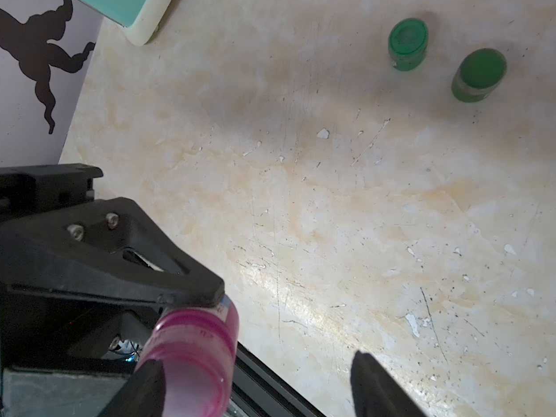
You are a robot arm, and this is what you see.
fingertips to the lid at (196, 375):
left by 0.02 metres; down by 0.00 metres; forward by 0.00 metres
